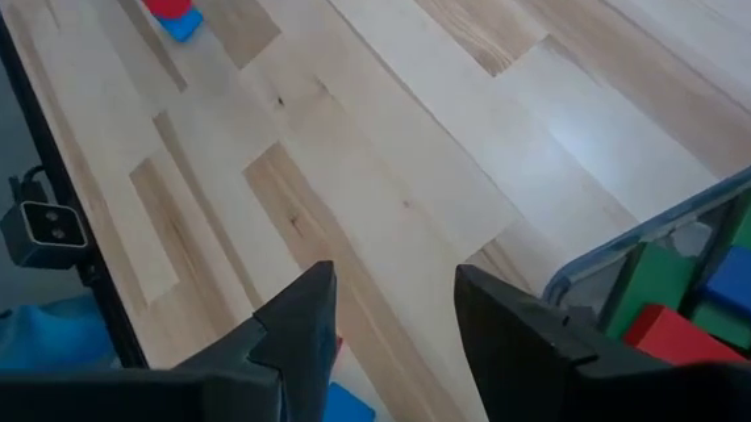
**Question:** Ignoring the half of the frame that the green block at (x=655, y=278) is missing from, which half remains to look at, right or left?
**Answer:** Right

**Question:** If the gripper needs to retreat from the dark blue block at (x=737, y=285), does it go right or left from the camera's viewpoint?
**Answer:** Left

